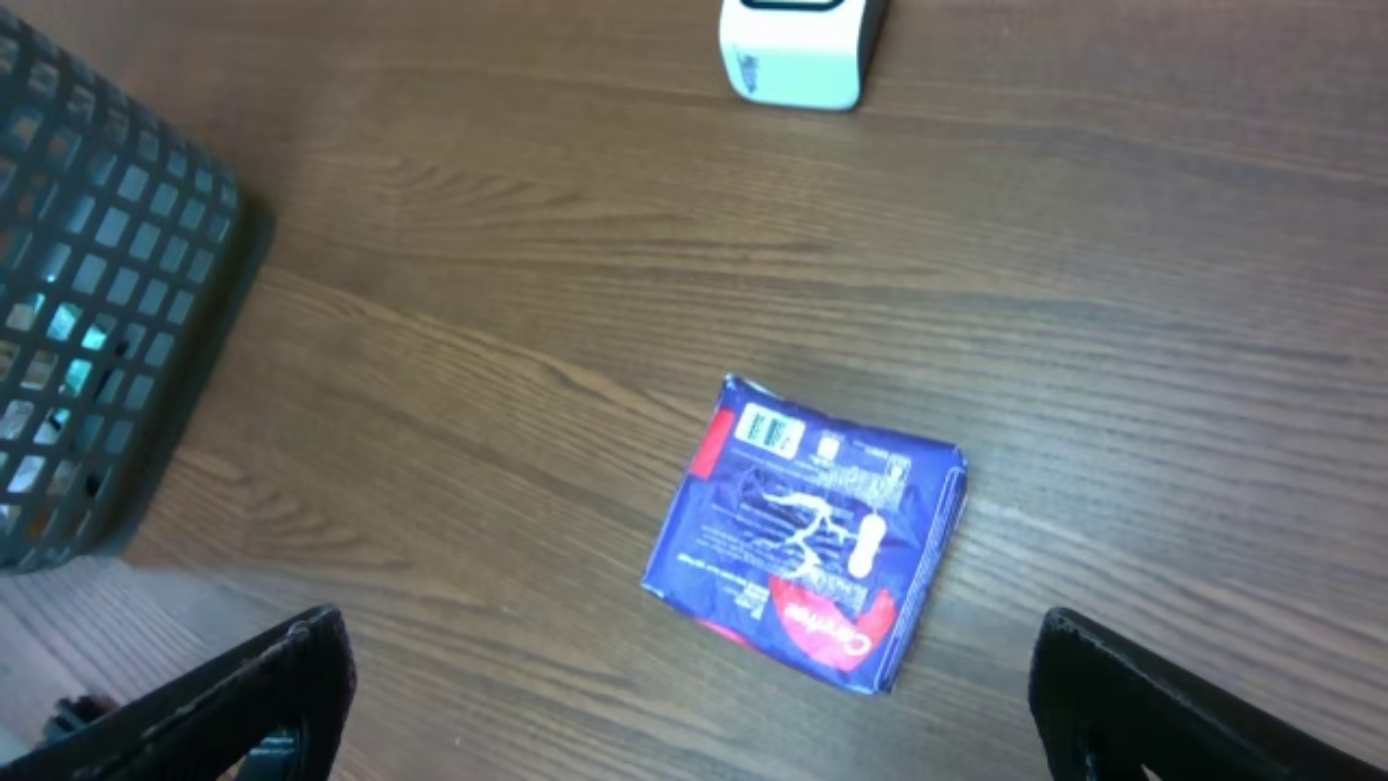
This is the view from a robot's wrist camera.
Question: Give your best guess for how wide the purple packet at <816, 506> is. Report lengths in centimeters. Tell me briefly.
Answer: In reality, the purple packet at <816, 506> is 12.6 cm wide.

